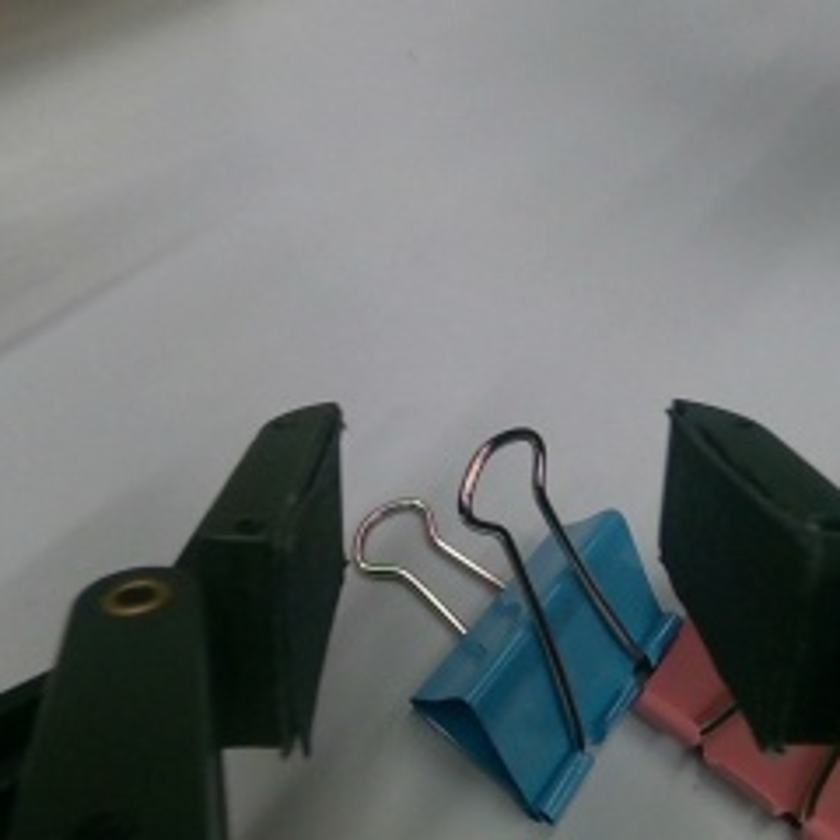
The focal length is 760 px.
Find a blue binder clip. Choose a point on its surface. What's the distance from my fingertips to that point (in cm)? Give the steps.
Where the fingertips would meet: at (493, 470), depth ≈ 11.4 cm
Blue binder clip: at (526, 694), depth ≈ 11.1 cm
Ahead = object depth − fingertip depth = 11.1 − 11.4 = -0.3 cm
Right of the fingertips ≈ 0.5 cm
Down from the fingertips ≈ 3.3 cm
Total distance = √(ahead² + right² + down²) = √((-0.3)² + 0.5² + 3.3²) = 3.4 cm
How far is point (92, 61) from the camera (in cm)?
21.1
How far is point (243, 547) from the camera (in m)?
0.070
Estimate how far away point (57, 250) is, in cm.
16.9
